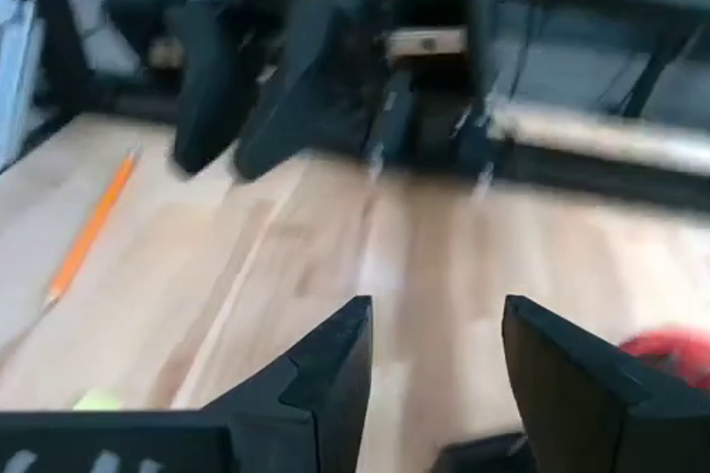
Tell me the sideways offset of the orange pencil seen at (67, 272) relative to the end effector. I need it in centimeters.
24.0 centimeters to the left
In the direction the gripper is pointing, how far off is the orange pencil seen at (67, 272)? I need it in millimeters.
188 millimeters
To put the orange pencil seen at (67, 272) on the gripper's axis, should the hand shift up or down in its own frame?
down
